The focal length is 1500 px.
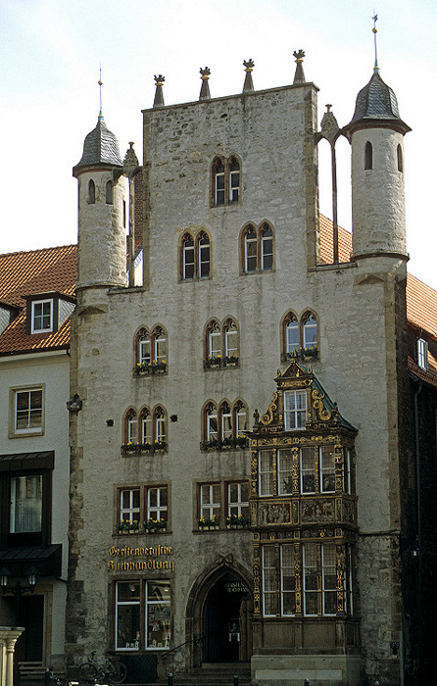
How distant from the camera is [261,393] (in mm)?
50719

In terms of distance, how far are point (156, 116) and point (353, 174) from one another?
821cm

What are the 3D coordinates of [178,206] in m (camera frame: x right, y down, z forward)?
(-1.42, -4.88, 53.62)

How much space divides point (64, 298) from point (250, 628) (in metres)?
14.7

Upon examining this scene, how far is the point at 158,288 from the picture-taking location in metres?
53.2

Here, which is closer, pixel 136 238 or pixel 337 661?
pixel 337 661

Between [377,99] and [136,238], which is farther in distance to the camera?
[136,238]

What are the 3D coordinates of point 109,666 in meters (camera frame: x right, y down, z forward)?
(-3.67, 10.87, 50.44)

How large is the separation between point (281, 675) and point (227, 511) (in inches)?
243

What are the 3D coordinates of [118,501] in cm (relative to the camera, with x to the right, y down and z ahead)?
(-349, 550, 5225)

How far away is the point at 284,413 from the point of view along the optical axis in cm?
4888

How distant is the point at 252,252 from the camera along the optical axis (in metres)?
52.1

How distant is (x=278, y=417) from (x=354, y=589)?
5992mm

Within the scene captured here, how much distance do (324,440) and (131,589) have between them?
9143 mm

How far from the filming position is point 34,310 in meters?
57.0

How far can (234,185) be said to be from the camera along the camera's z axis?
53.0 meters

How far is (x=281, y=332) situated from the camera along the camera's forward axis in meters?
50.8

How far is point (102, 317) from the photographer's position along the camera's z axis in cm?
5391

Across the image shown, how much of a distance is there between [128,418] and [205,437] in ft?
10.2

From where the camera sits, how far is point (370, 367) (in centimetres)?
4909
